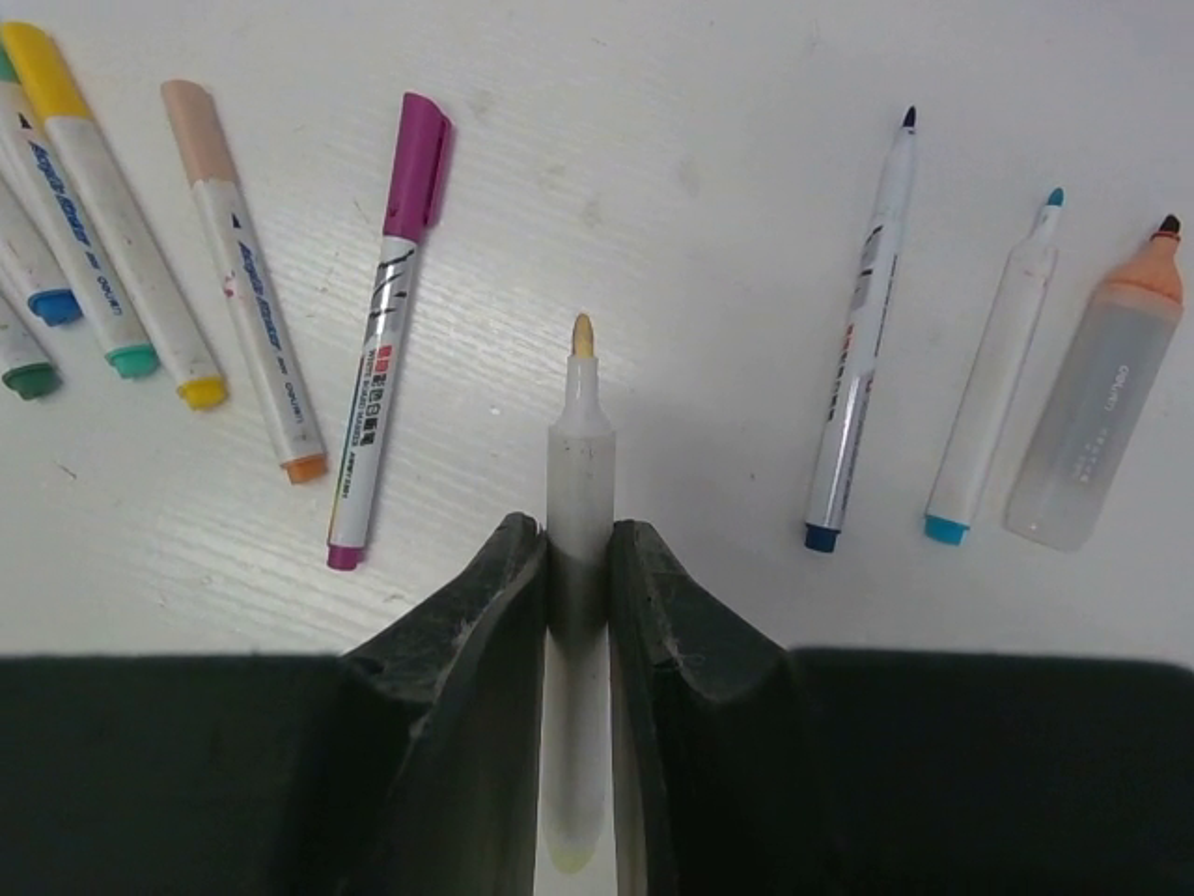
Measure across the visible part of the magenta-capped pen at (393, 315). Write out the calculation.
Physical span ≈ 13.9 cm
Edges: (349, 569), (431, 100)
Apparent span = √((431 − 349)² + (569 − 100)²) = 476 px
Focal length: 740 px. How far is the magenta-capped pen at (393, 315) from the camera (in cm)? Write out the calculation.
Depth = focal length × physical span ÷ apparent span = 740 × 13.9 ÷ 476 = 21.6 cm
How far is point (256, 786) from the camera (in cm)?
3.0
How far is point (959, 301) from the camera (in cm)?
22.2
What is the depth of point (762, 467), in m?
0.224
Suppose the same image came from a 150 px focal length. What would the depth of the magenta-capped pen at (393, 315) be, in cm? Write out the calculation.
Depth = focal length × physical span ÷ apparent span = 150 × 13.9 ÷ 476 = 4.4 cm
